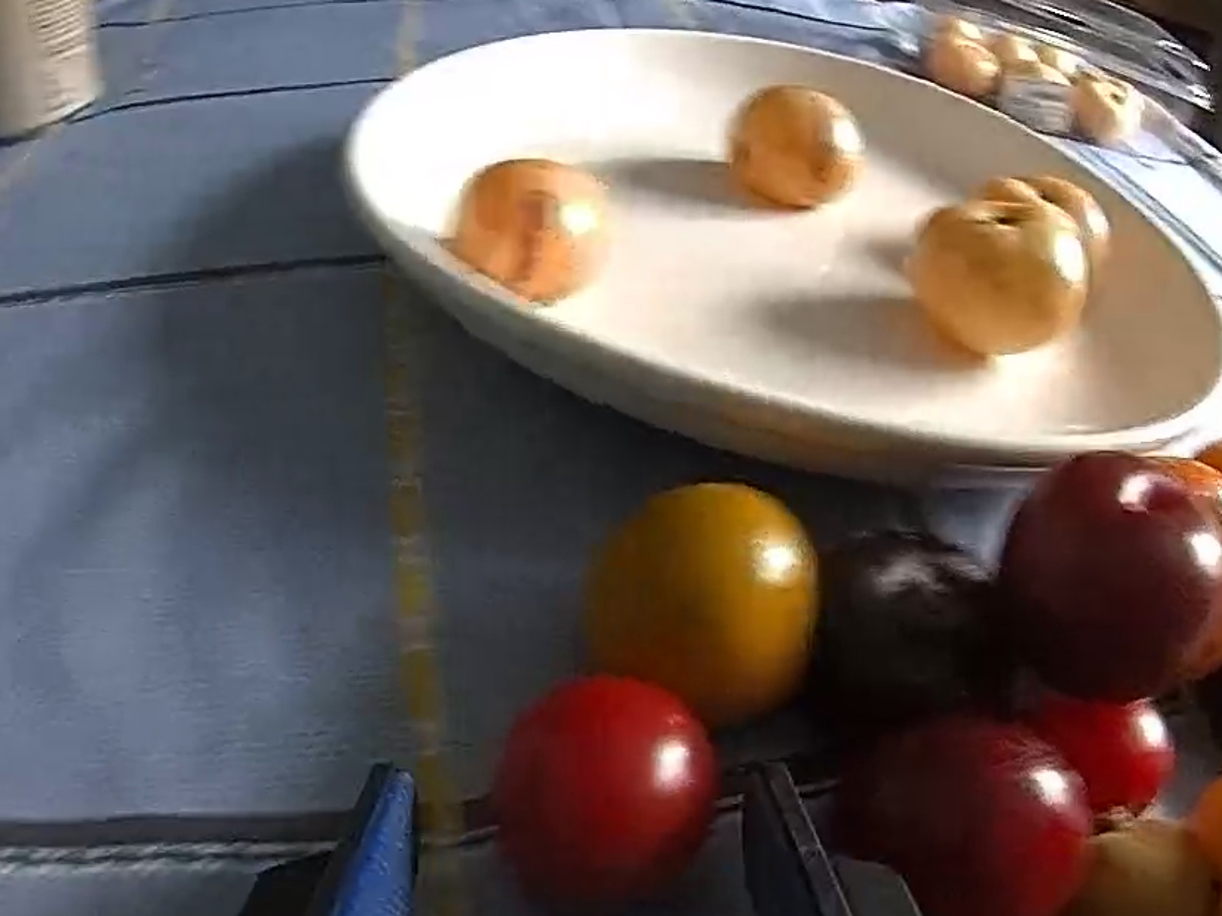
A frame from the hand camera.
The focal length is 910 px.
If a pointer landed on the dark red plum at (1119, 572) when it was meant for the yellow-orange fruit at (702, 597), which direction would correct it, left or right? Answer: Left.
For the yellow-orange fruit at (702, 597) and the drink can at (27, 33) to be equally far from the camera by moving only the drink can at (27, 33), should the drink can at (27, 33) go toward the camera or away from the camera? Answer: Toward the camera.
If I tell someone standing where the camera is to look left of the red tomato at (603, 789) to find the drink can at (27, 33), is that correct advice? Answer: Yes.
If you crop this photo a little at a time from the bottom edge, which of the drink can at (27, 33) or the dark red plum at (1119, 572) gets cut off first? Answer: The dark red plum.
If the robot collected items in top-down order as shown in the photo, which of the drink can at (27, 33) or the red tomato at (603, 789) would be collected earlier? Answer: The drink can.
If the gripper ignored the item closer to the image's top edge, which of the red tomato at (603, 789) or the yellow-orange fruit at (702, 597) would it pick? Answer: The red tomato.
